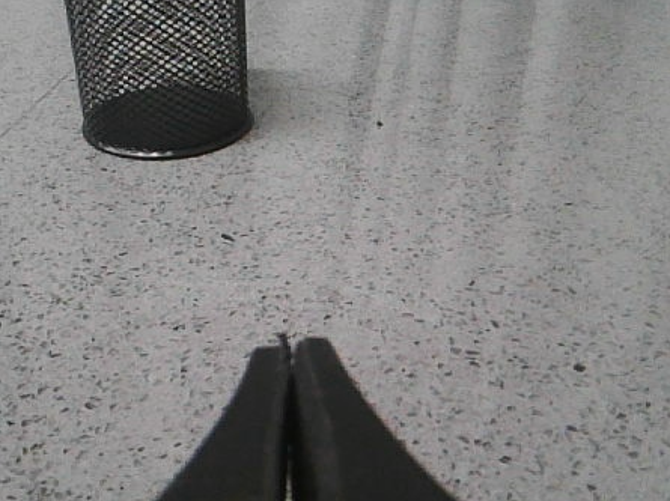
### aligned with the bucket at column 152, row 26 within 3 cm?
No

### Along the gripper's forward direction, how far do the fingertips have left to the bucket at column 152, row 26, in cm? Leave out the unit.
22.1

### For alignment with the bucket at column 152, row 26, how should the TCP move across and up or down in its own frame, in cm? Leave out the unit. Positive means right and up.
(-5.7, 2.9)

